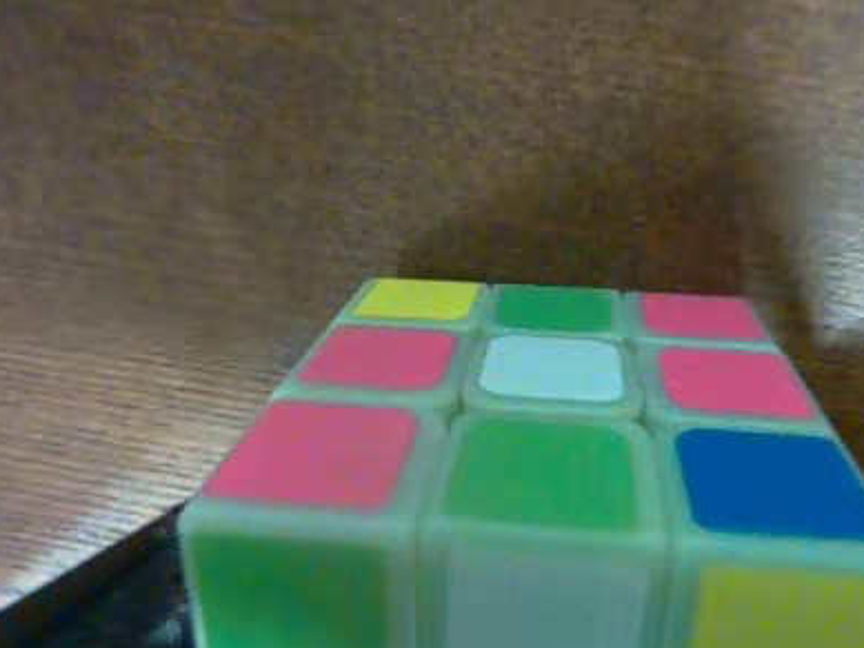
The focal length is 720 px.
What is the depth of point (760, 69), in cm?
9.6
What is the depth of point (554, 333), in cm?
8.8
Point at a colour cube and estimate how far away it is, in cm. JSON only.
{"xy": [620, 527], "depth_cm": 5.6}
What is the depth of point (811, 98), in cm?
9.7
